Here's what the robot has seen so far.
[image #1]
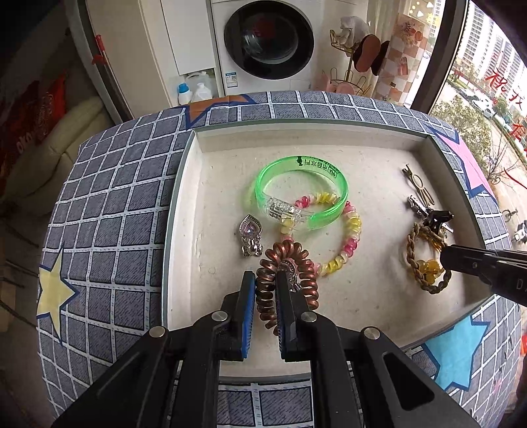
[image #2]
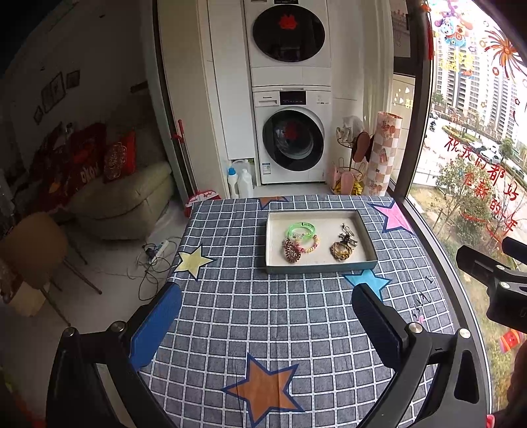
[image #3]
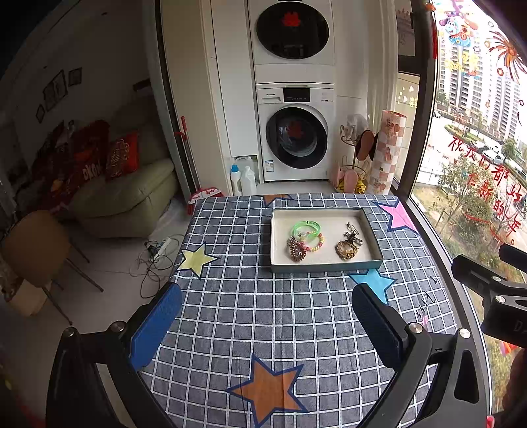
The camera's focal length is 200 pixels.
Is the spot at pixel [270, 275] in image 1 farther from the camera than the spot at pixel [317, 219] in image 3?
No.
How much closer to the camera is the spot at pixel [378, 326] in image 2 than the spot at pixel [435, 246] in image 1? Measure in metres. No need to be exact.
0.07
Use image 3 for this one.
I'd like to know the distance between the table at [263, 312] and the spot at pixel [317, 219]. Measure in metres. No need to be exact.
0.33
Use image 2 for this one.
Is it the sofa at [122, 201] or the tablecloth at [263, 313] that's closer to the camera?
tablecloth
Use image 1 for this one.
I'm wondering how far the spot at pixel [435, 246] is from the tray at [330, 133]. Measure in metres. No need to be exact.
0.16
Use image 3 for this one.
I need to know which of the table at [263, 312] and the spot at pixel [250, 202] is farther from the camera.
spot at pixel [250, 202]
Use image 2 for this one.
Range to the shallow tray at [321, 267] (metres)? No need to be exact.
0.47
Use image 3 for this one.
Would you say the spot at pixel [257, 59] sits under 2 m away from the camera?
Yes.
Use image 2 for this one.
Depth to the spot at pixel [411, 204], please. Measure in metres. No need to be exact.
1.22
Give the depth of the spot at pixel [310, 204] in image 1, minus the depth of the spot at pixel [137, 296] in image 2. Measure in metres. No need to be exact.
-0.87
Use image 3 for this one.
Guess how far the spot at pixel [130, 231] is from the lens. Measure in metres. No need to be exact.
1.21
